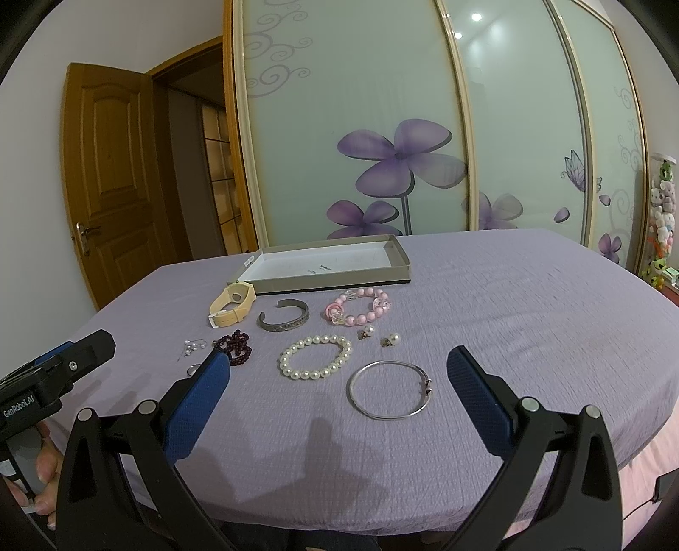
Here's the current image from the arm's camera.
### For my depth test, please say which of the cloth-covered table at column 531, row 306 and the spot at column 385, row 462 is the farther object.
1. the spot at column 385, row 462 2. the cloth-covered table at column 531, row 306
2

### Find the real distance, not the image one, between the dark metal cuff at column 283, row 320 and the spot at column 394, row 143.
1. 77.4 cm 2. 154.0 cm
1

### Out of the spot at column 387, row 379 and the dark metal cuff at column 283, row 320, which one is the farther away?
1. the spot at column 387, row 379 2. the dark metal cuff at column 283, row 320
2

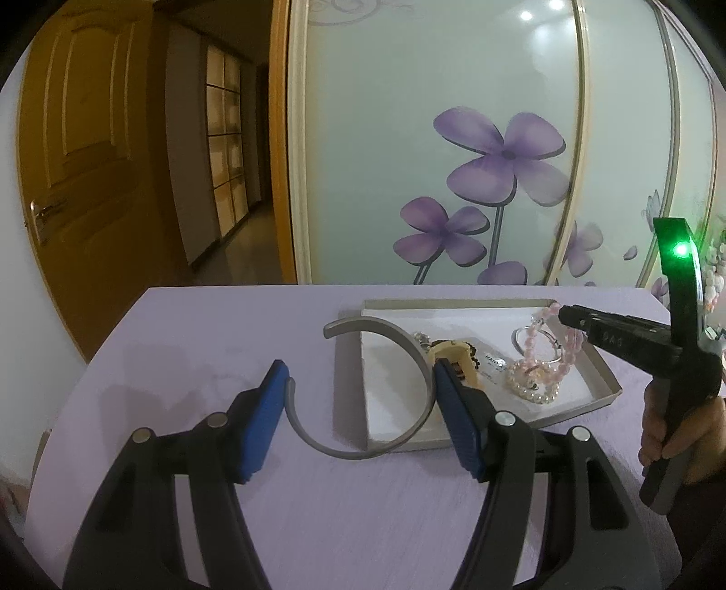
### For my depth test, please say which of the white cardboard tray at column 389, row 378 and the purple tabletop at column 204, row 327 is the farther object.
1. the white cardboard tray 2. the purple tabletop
2

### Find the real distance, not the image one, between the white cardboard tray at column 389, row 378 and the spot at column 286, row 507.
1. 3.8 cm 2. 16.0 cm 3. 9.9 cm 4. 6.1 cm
2

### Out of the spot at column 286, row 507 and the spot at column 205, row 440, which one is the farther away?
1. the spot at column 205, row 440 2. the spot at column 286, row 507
2

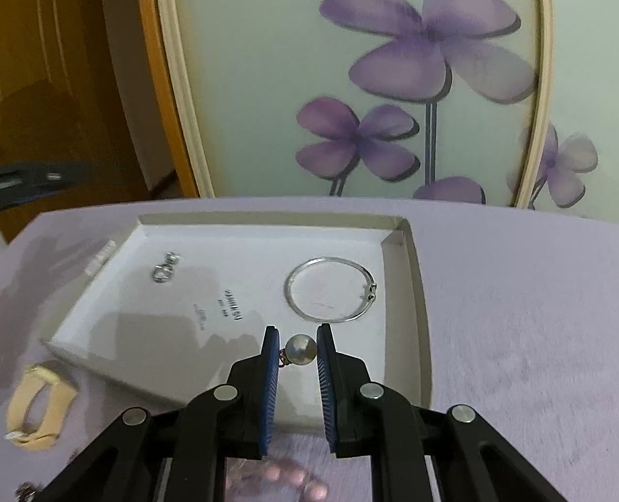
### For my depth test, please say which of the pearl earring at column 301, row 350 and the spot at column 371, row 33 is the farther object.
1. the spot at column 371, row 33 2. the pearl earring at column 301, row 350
1

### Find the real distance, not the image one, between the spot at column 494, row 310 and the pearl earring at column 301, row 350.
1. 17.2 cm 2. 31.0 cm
1

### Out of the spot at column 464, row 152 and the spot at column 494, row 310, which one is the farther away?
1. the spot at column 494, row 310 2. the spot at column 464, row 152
2

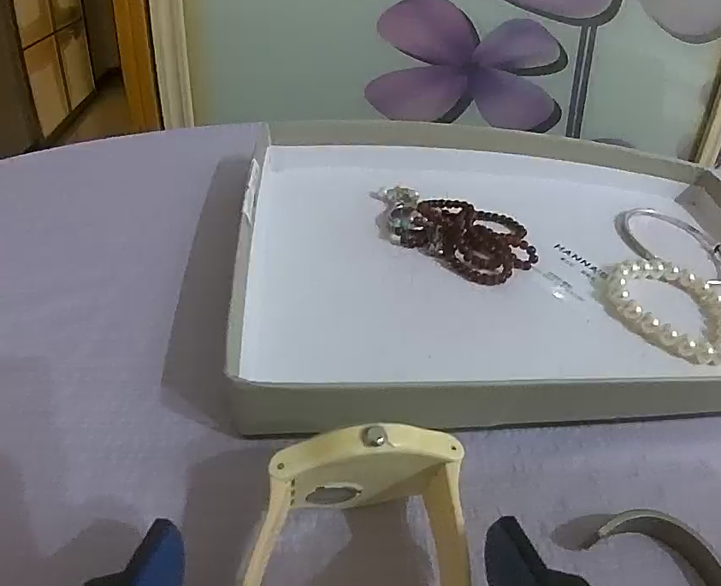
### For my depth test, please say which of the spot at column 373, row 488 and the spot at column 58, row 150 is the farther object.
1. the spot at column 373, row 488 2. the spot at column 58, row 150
2

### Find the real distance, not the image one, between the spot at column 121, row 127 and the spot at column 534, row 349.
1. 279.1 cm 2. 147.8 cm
1

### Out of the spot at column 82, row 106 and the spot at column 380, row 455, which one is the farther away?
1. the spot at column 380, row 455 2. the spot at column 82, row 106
2

